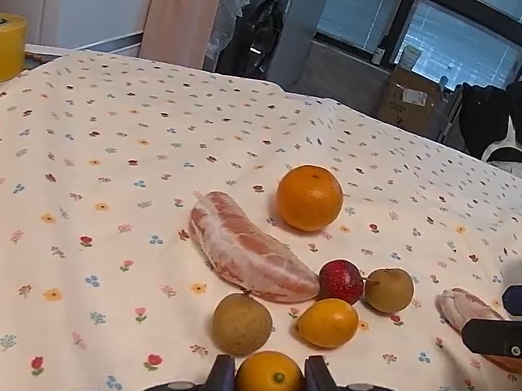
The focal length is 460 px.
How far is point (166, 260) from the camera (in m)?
0.233
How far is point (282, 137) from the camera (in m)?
0.388
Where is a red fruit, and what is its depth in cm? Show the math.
Location: (340, 281)
Opposite edges: (318, 278), (364, 284)
Apparent span = √((364 - 318)² + (284 - 278)²) = 46 px
Real span ≈ 2.5 cm
Depth = focal length × real span / apparent span = 460 × 2.5 / 46 = 25.0 cm
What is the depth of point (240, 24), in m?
1.525
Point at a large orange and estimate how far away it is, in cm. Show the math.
Location: (309, 198)
Opposite edges: (283, 224), (333, 174)
Apparent span = √((333 - 283)² + (224 - 174)²) = 71 px
Real span ≈ 4.4 cm
Depth = focal length × real span / apparent span = 460 × 4.4 / 71 = 28.5 cm
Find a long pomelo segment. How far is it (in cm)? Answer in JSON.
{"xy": [252, 247], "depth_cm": 23.3}
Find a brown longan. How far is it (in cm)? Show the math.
Location: (241, 324)
Opposite edges: (213, 313), (267, 340)
Apparent span = √((267 - 213)² + (340 - 313)²) = 60 px
Real span ≈ 2.6 cm
Depth = focal length × real span / apparent span = 460 × 2.6 / 60 = 19.9 cm
